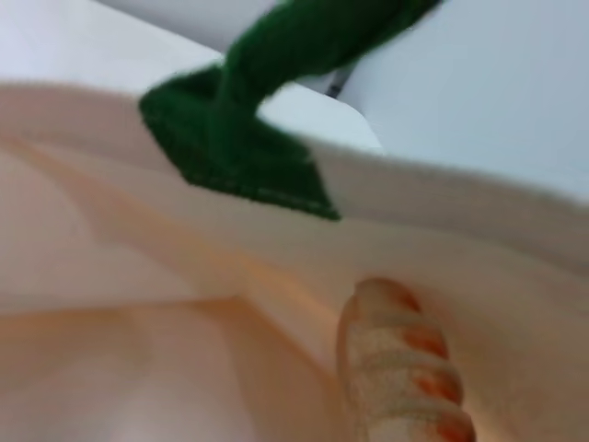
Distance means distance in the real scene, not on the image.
<question>what is distance between the point at <509, 147> and the point at <459, 145></question>
<answer>Approximately 6 cm</answer>
<question>camera to the point at <459, 145> distance pls</question>
<answer>Approximately 52 cm</answer>
<question>How far from the point at <444, 140> is the point at <529, 94>?</question>
<answer>Approximately 9 cm</answer>
<question>the point at <444, 140> further from lens than the point at <556, 14></question>
<answer>Yes</answer>
<question>Find out if the point at <435, 125> is farther than 40 cm from the camera</question>
<answer>Yes</answer>
<question>How far back from the lens is the point at <565, 71>?</question>
<answer>Approximately 45 cm</answer>
<question>How far from the camera would you say the point at <529, 94> is?</question>
<answer>Approximately 47 cm</answer>
